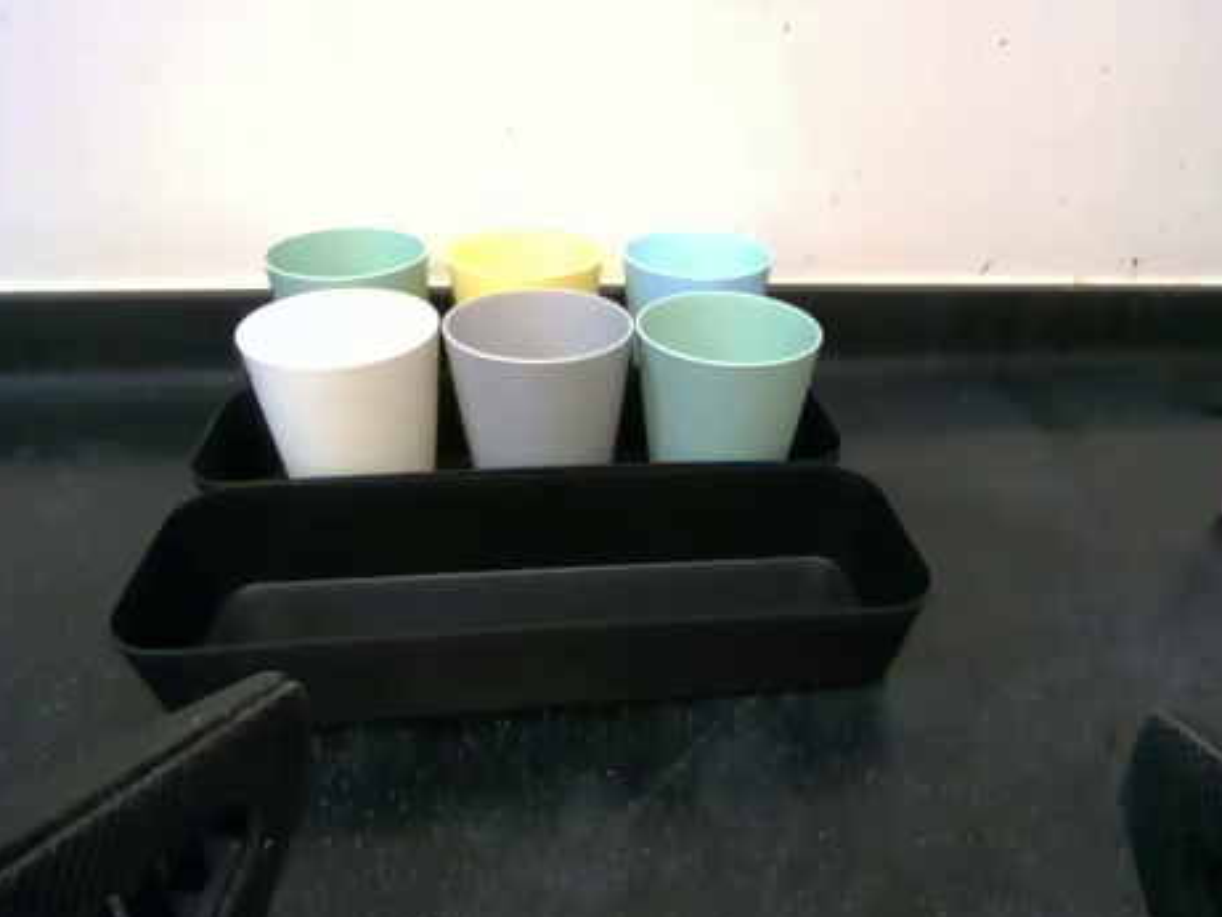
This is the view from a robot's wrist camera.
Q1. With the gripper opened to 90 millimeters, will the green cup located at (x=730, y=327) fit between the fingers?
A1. yes

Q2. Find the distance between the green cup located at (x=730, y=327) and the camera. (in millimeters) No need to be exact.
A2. The distance from the camera to the green cup located at (x=730, y=327) comes out to 406 millimeters.

